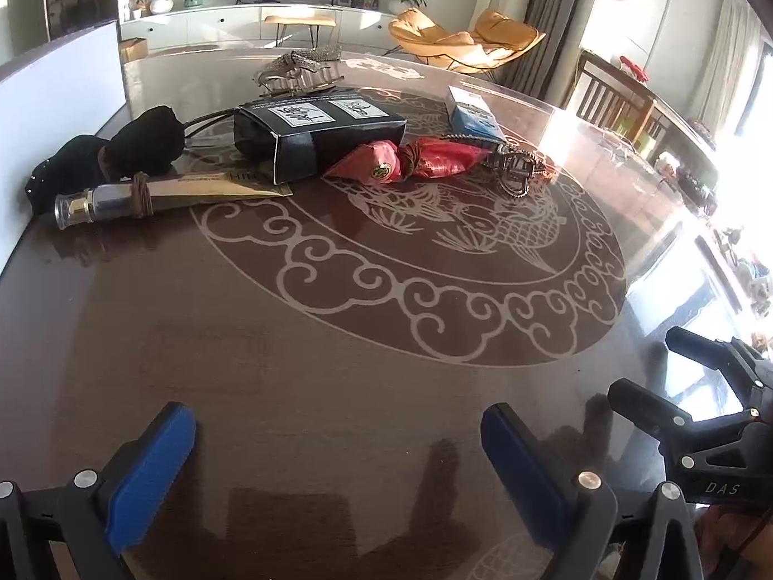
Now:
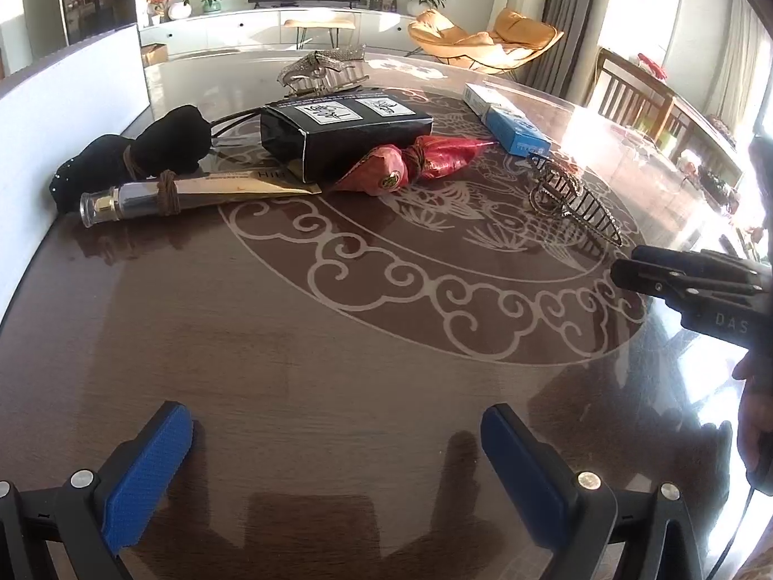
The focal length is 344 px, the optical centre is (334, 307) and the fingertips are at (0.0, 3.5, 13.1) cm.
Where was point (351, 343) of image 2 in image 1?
[320, 346]
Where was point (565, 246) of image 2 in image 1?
[536, 248]
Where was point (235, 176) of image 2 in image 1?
[208, 178]
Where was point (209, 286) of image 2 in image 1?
[181, 288]
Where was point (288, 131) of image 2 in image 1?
[260, 133]
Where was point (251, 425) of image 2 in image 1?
[225, 426]
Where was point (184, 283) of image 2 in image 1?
[157, 285]
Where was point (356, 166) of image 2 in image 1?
[327, 168]
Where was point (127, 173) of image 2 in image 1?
[101, 175]
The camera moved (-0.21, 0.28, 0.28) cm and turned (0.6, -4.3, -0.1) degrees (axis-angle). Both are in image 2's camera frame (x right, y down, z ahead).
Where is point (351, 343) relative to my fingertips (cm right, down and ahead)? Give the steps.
Same point in image 1: (320, 346)
Lens distortion: small
Without the rotation = (320, 346) rotated by (-0.6, 4.3, 0.1) degrees = (346, 350)
Parallax in y = 350 − 343 = 7 px, too small to triangulate
Depth by eye ≈ 13.8 cm
Right of the camera = (x − centre x) × depth ÷ focal length = (351 − 334) × 13.8 ÷ 344 = 0.7 cm
Down from the camera = (y − centre y) × depth ÷ focal length = (343 − 307) × 13.8 ÷ 344 = 1.4 cm
From the fingertips = (right, down, depth) − fingertips = (0.7, 1.4, 13.8) − (0.0, 3.5, 13.1) = (0.7, -2.1, 0.7) cm
Between the fingers? maybe
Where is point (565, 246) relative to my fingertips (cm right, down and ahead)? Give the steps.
Same point in image 1: (536, 248)
Lens distortion: too large to triangulate
Depth by eye ≈ 18.5 cm
Right of the camera ≈ 15.0 cm
Down from the camera ≈ -4.0 cm
From the fingertips = (right, down, depth) − fingertips = (15.0, -4.0, 18.5) − (0.0, 3.5, 13.1) = (15.0, -7.5, 5.4) cm
Between the fingers? no
